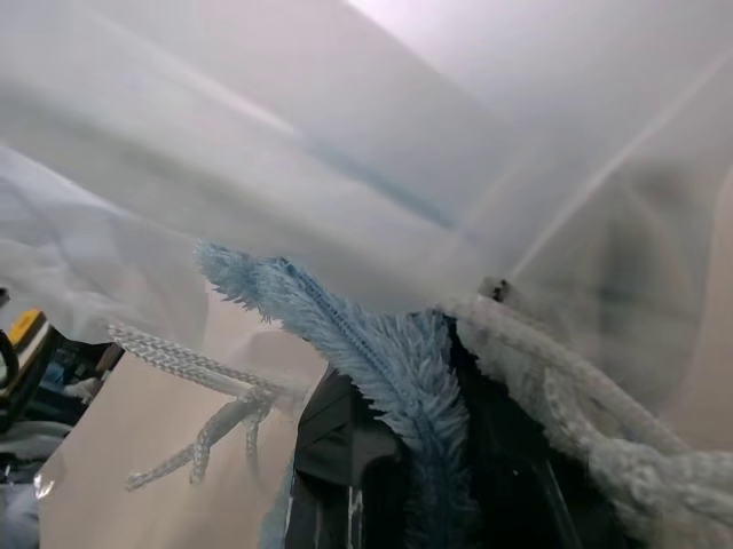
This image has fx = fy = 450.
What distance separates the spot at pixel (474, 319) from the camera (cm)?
~6.3 centimetres.

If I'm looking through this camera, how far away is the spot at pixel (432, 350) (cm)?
~6.3 centimetres.

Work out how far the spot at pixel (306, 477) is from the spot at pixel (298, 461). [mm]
~3 millimetres.

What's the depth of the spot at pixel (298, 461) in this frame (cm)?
~6.3 centimetres.

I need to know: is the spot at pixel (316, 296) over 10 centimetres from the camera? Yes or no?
No.

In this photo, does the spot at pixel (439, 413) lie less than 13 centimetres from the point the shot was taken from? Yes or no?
Yes.

